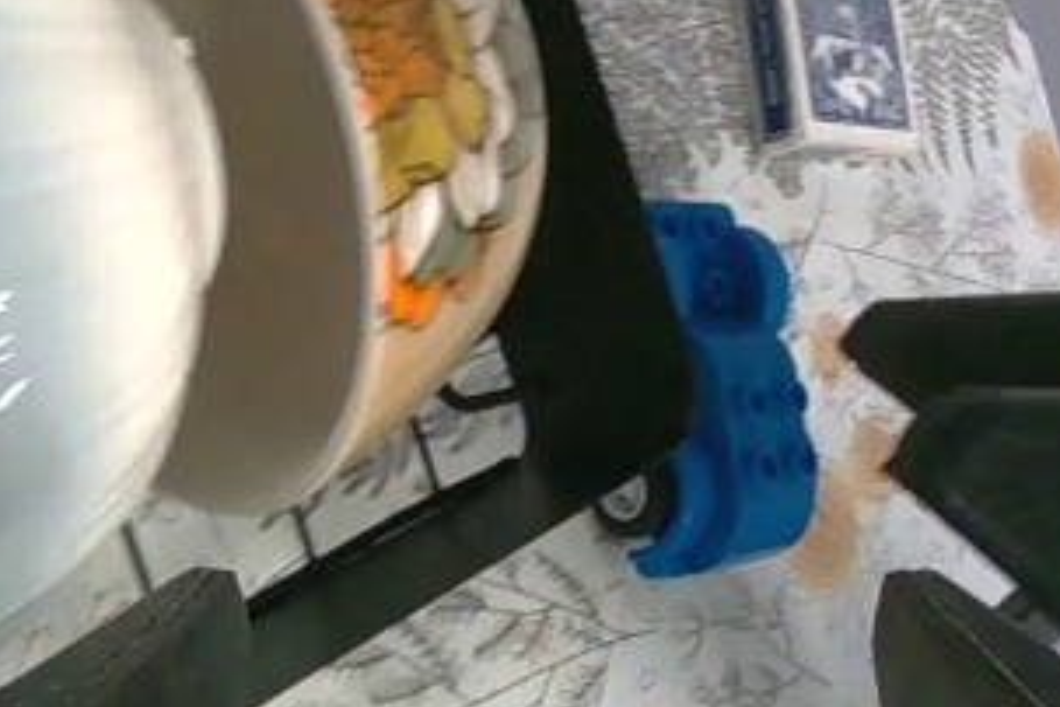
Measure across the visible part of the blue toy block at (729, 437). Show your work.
Physical size ≈ 9.2 cm
Opposite edges: (724, 564), (738, 221)
Size in the image = √((738 − 724)² + (564 − 221)²) = 343 px
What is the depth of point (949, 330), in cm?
28.5
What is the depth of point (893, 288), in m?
0.496
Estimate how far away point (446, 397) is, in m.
0.343
